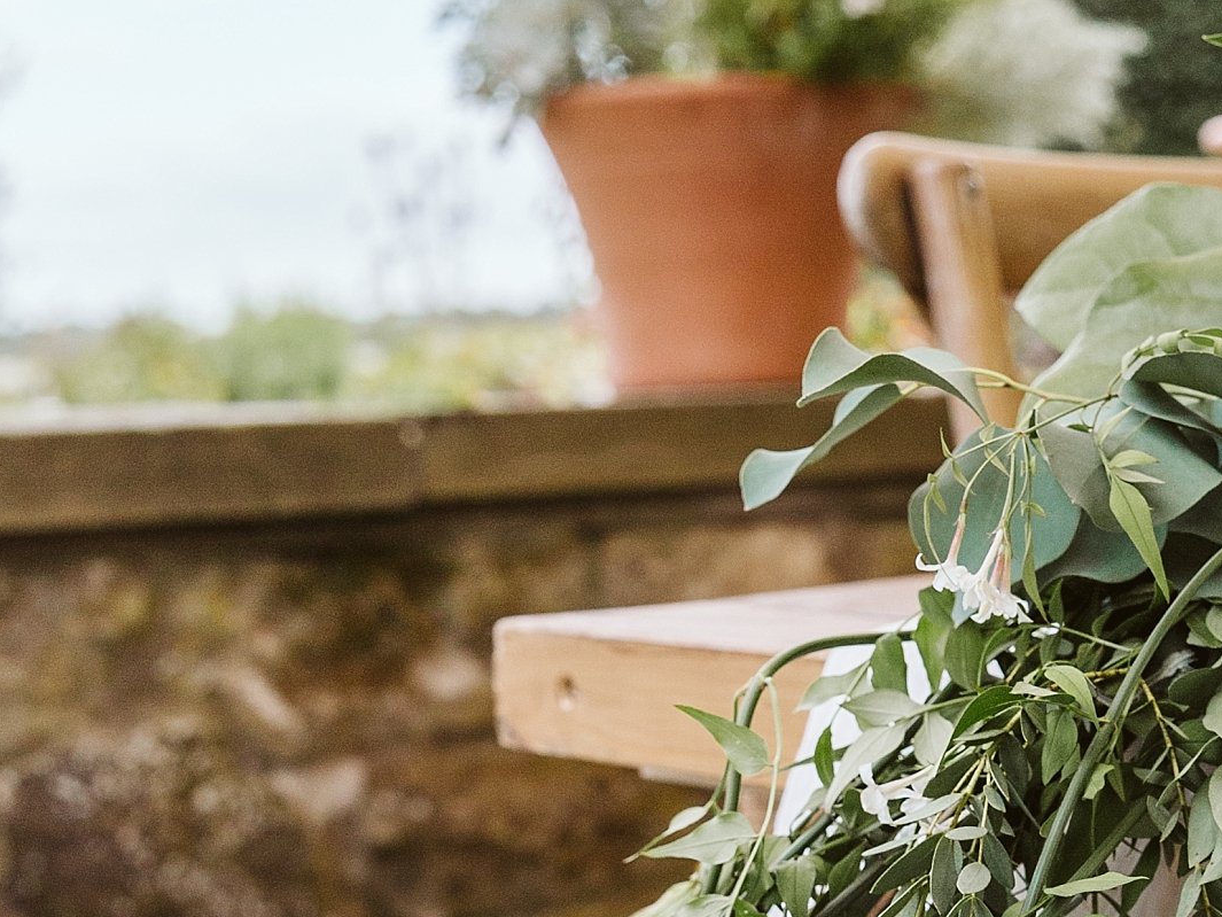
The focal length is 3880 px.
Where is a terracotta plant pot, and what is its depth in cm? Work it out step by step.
Position in the image: (715, 218)
Endpoints: (680, 394), (745, 72)
Size in pixels = √((745 − 680)² + (394 − 72)²) = 328 px
True size ≈ 21.5 cm
Distance = focal length × true size ÷ size in pixels = 3880 × 21.5 ÷ 328 = 254.3 cm
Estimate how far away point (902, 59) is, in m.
2.46
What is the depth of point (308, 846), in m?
2.46
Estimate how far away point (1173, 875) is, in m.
1.05
